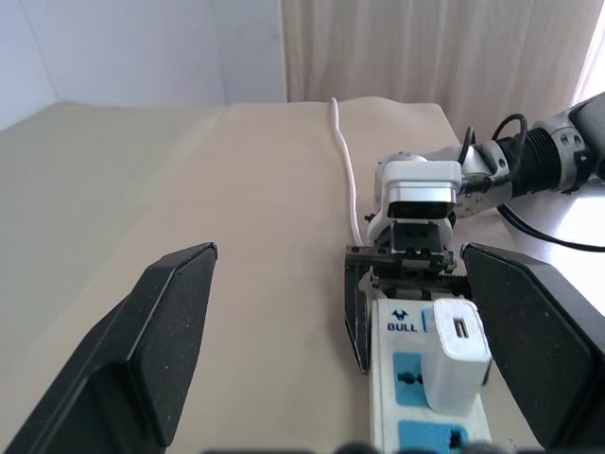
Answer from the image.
### So how far away from us is the white charger at column 456, row 356 in this picture (centimeters)? Round it. Reply in plain English.
Its depth is about 17 cm.

### So how far away from us is the spot at pixel column 14, row 239 in this picture (centimeters)? Round it. Reply in plain English.
Its depth is about 38 cm.

### So how far away from us is the spot at pixel column 370, row 288 in this picture (centimeters)? Round it. Reply in plain English.
Its depth is about 27 cm.

